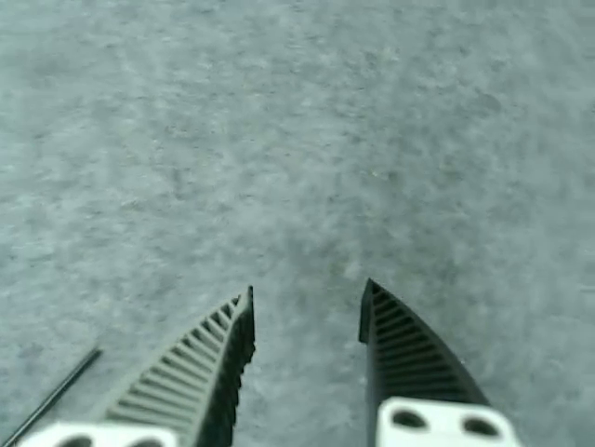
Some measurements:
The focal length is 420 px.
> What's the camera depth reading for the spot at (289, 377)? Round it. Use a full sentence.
The photo places the spot at (289, 377) at a depth of 0.18 m.
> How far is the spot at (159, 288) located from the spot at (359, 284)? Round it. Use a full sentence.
Between the spot at (159, 288) and the spot at (359, 284), the distance is 0.09 m.
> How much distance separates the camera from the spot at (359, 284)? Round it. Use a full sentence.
Along the camera's viewing axis, the spot at (359, 284) is 0.19 m out.
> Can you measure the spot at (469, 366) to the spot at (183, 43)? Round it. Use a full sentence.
The straight-line distance between the spot at (469, 366) and the spot at (183, 43) is 0.21 m.
